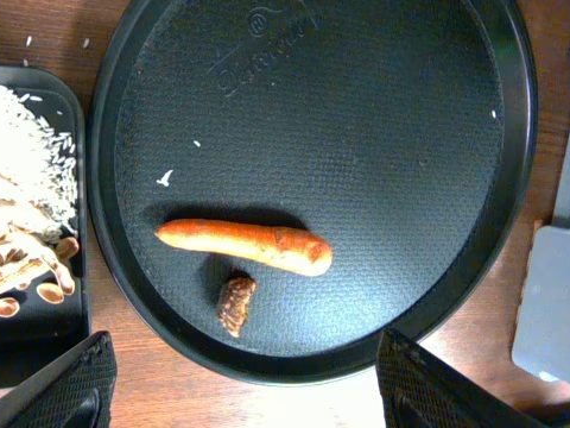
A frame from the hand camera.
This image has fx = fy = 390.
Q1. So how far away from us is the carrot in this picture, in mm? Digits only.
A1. 267

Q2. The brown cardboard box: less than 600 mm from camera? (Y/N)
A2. No brown cardboard box in view

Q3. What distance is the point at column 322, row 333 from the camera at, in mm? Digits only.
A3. 341

